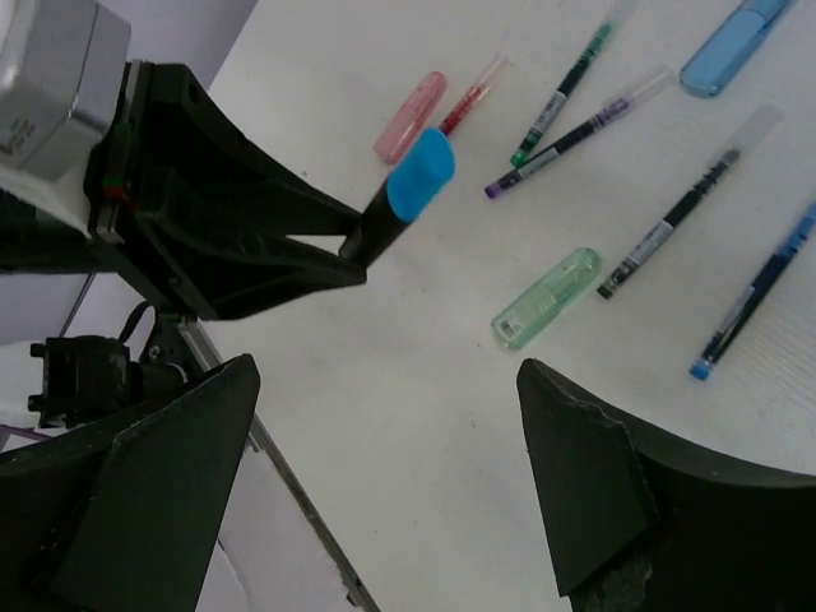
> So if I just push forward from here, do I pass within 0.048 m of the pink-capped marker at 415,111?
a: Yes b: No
b
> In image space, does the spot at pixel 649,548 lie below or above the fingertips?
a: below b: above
a
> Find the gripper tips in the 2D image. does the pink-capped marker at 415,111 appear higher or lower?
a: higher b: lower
a
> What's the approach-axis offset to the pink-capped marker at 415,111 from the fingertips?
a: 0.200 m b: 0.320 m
b
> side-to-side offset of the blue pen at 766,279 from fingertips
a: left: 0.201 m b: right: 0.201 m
b
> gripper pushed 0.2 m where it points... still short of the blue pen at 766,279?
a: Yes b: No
b
